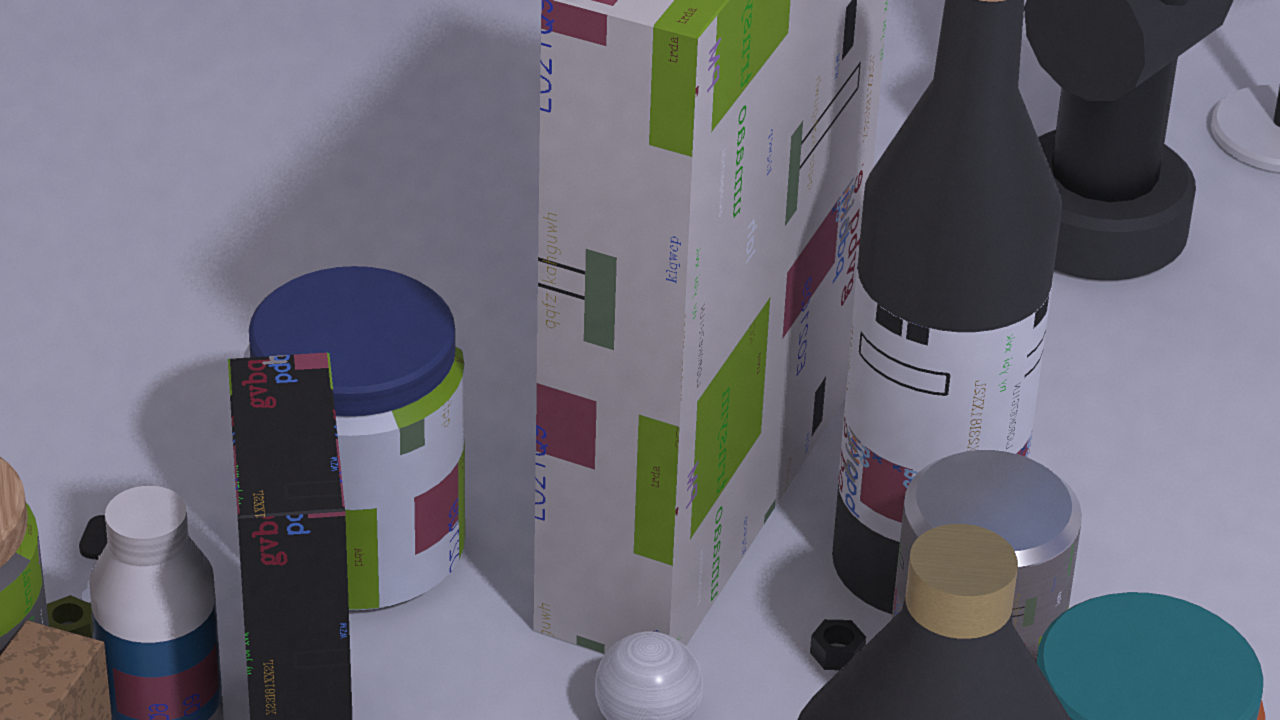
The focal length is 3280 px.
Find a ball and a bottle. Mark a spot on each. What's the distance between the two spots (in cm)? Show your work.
Ball: pixel (648, 679), depth ≈ 126.1 cm
Bottle: pixel (156, 611), depth ≈ 122.2 cm
Gap in the image plane ≈ 18.5 cm
Depth gap = 126.1 - 122.2 = 3.9 cm
Distance = sqrt(gap in the image plane^2 + depth gap^2) = sqrt(18.5^2 + 3.9^2) = 18.9 cm
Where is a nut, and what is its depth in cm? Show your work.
Pixel: (836, 636)
Edge pixels: (816, 660), (853, 623)
Apparent size = sqrt((853 - 816)^2 + (660 - 623)^2) = 52 px
Actual size ≈ 2.2 cm
Distance from the camera = focal length * actual size / apparent size = 3280 * 2.2 / 52 = 138.8 cm
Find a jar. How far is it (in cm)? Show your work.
Pixel: (384, 418)
Edge pixels: (320, 270), (448, 574)
Apparent size = sqrt((448 - 320)^2 + (574 - 270)^2) = 330 px
Actual size ≈ 13.6 cm
Distance from the camera = focal length * actual size / apparent size = 3280 * 13.6 / 330 = 135.2 cm
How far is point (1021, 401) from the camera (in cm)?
129.0
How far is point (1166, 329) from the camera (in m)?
1.504
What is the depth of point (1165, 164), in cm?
154.6
